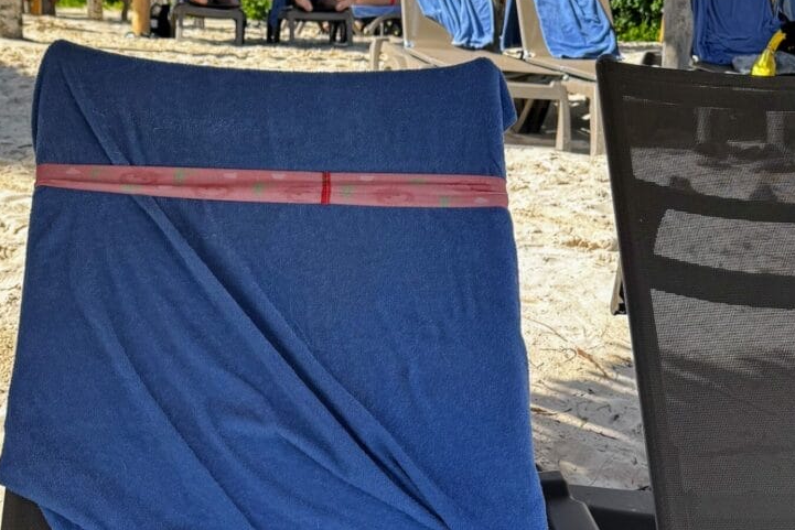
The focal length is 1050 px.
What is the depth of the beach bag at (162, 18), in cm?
1121.1
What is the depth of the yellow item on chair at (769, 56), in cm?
512.9
